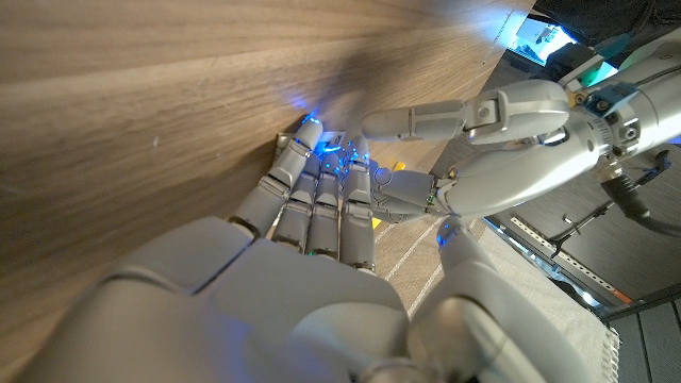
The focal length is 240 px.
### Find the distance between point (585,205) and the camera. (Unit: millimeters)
1852 mm.

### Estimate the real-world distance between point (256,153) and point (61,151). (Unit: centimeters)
7.8 cm.

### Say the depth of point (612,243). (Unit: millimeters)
1808 mm.

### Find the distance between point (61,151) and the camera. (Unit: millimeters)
78 mm.

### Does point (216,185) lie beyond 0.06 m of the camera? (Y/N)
Y.

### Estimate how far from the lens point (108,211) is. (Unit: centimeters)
10.0 cm.

